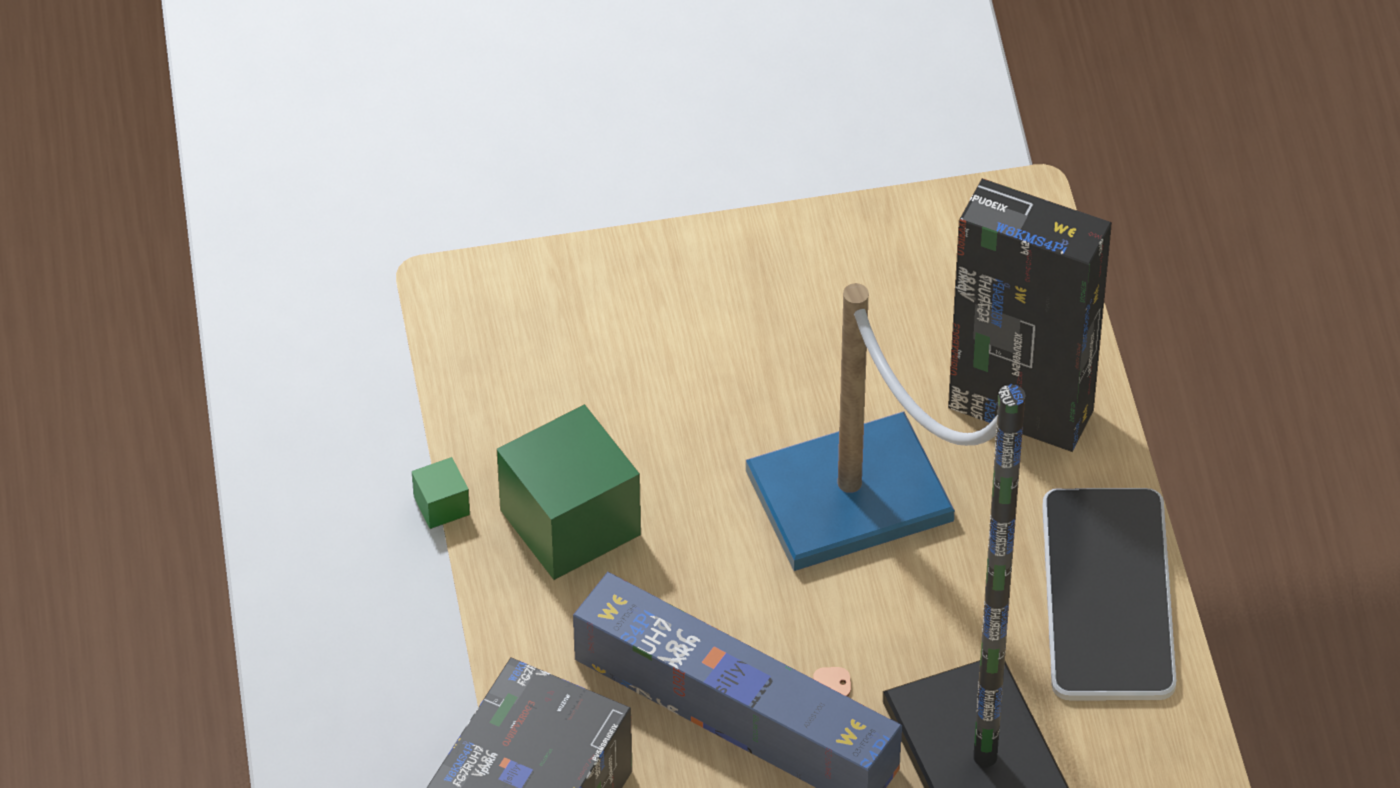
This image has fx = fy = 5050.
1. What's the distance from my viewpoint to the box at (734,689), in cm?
approx. 286 centimeters
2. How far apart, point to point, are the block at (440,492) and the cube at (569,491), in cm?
approx. 9 centimeters
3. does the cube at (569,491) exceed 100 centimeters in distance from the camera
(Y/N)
Y
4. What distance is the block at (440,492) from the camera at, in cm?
approx. 297 centimeters
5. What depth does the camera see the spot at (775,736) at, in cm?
approx. 286 centimeters
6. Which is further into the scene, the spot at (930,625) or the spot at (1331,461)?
the spot at (1331,461)
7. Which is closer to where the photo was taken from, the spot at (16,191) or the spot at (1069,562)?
the spot at (1069,562)
